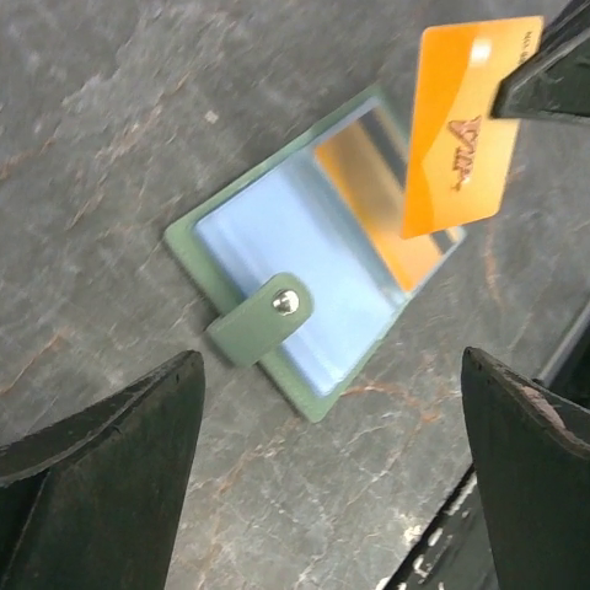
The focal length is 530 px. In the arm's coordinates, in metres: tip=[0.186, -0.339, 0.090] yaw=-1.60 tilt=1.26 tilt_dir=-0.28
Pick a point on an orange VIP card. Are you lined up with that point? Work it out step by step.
Orange VIP card: pixel (461, 146)
Going straight down, the gripper lands at: (208, 390)
Offset right in the image ≈ 0.065 m
Offset up in the image ≈ 0.094 m
Image right, in the arm's axes = (cos(yaw), sin(yaw)) = (cos(-1.60), sin(-1.60)) = (-0.029, -1.000)
Image up, in the arm's axes = (-sin(yaw), cos(yaw)) = (1.000, -0.029)
Move = offset right · image right + offset up · image up = 0.065 · (-0.029, -1.000) + 0.094 · (1.000, -0.029) = (0.092, -0.068) m
New position = tip + move = (0.186, -0.339) + (0.092, -0.068) = (0.278, -0.407) m
Length of the move = √(0.092² + (-0.068)²) = 0.114 m
Lined up (within 0.02 m)? 0.114 ≥ 0.02, so no
